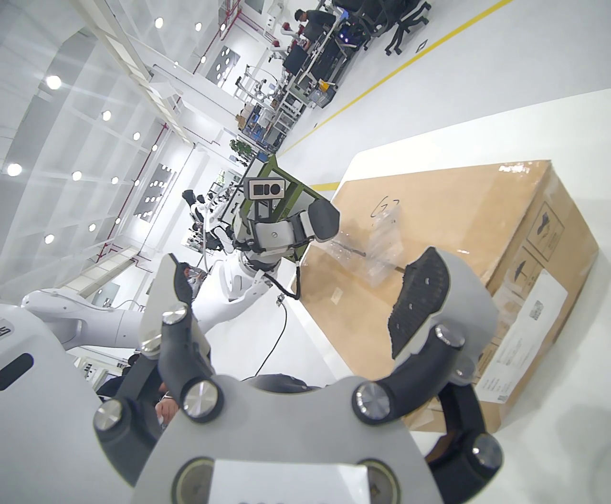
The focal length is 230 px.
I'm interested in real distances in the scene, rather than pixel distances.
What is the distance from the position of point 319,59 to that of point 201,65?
3.488 meters

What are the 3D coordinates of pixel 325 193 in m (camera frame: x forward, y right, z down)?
(2.599, 0.297, -0.550)

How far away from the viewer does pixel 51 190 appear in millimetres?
3966

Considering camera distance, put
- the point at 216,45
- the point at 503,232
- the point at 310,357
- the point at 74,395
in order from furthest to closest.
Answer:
the point at 216,45
the point at 310,357
the point at 74,395
the point at 503,232

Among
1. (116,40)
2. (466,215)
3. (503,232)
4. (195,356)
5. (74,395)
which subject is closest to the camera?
(195,356)

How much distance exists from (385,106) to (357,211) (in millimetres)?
2578

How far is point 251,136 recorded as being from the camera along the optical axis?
5.499 metres

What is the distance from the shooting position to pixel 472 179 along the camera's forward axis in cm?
20.6

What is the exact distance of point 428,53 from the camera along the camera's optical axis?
2.089 m

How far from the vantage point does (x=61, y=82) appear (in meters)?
3.196

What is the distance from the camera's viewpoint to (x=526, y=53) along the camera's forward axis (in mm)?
1132

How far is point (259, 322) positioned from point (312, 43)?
4.515 m

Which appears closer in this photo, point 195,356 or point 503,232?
point 195,356

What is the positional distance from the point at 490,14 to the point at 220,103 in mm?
4976

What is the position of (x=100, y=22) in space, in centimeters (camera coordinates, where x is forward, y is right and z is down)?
(282.1, -279.1, -310.0)

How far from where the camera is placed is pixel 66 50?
9.817 ft

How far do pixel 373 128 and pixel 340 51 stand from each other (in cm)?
264.6

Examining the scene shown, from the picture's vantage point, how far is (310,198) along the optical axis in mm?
2184

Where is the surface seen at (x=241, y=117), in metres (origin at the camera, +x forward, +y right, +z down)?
(5.210, -1.334, -2.886)

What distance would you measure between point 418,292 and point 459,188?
188 mm

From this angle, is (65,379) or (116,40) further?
(116,40)

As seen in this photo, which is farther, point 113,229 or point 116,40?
point 113,229

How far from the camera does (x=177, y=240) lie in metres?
6.003
